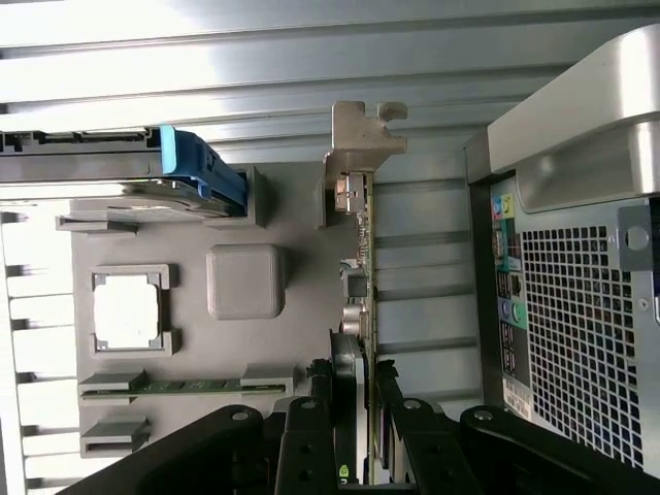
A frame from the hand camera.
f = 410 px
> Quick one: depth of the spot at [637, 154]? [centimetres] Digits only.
14.6
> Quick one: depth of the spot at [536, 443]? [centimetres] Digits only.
8.9
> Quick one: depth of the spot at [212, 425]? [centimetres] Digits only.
9.6
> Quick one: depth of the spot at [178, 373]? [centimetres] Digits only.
29.5
